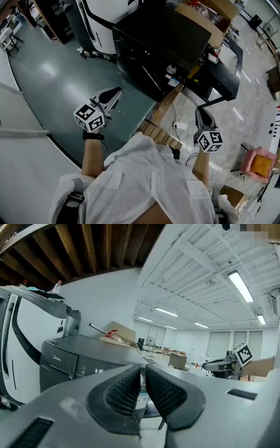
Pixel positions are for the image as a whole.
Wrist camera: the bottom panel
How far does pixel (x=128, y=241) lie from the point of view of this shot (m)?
0.979 m, roughly.
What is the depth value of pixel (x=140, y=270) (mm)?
1792 mm from the camera.
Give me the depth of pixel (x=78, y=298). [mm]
1480 mm.
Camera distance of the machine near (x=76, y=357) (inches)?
14.4 in or so.
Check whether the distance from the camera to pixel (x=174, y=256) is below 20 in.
No
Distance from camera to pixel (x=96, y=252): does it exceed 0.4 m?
Yes
